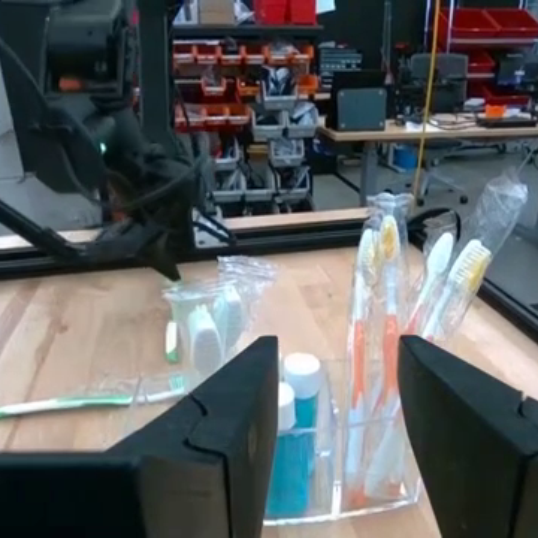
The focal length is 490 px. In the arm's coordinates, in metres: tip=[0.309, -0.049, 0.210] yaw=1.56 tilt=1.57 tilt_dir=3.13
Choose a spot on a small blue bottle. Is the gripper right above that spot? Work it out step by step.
Small blue bottle: pixel (286, 502)
Spot straight below the gripper: below the image
Offset right in the image ≈ -0.020 m
Offset up in the image ≈ 0.137 m
Image right, in the arm's axes = (cos(yaw), sin(yaw)) = (cos(1.56), sin(1.56)) = (0.011, 1.000)
Image up, in the arm's axes = (-sin(yaw), cos(yaw)) = (-1.000, 0.011)
Move = offset right × image right + offset up × image up = -0.020 × (0.011, 1.000) + 0.137 × (-1.000, 0.011) = (-0.137, -0.018) m
New position = tip + move = (0.309, -0.049) + (-0.137, -0.018) = (0.172, -0.067) m
Distance to move = √((-0.137)² + (-0.018)²) = 0.138 m
Lined up (within 0.02 m)? 0.138 ≥ 0.02, so no
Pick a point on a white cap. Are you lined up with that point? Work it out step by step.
White cap: pixel (299, 365)
Spot straight below the gripper: below the image
Offset right in the image ≈ -0.009 m
Offset up in the image ≈ 0.170 m
Image right, in the arm's axes = (cos(yaw), sin(yaw)) = (cos(1.56), sin(1.56)) = (0.011, 1.000)
Image up, in the arm's axes = (-sin(yaw), cos(yaw)) = (-1.000, 0.011)
Move = offset right × image right + offset up × image up = -0.009 × (0.011, 1.000) + 0.170 × (-1.000, 0.011) = (-0.170, -0.007) m
New position = tip + move = (0.309, -0.049) + (-0.170, -0.007) = (0.139, -0.056) m
Distance to move = √((-0.170)² + (-0.007)²) = 0.170 m
Lined up (within 0.02 m)? 0.170 ≥ 0.02, so no
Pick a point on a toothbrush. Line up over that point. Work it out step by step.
Toothbrush: pixel (440, 256)
Spot straight below the gripper: below the image
Offset right in the image ≈ 0.089 m
Offset up in the image ≈ 0.220 m
Image right, in the arm's axes = (cos(yaw), sin(yaw)) = (cos(1.56), sin(1.56)) = (0.011, 1.000)
Image up, in the arm's axes = (-sin(yaw), cos(yaw)) = (-1.000, 0.011)
Move = offset right × image right + offset up × image up = 0.089 × (0.011, 1.000) + 0.220 × (-1.000, 0.011) = (-0.219, 0.091) m
New position = tip + move = (0.309, -0.049) + (-0.219, 0.091) = (0.090, 0.042) m
Distance to move = √((-0.219)² + 0.091²) = 0.237 m
Already lined up (within 0.02 m)? 0.237 ≥ 0.02, so no
